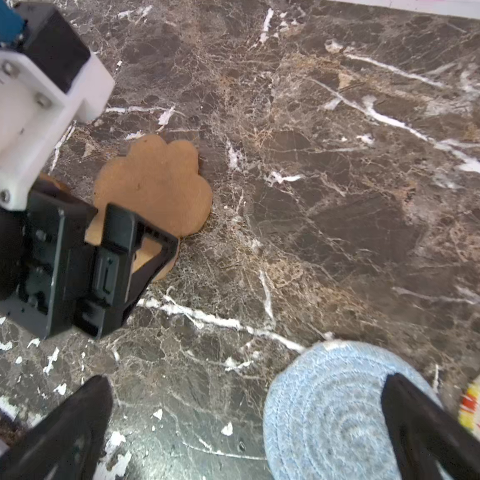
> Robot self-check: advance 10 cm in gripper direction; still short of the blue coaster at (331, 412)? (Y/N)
N
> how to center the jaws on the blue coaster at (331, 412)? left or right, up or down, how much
5.6 cm right, then 8.7 cm down
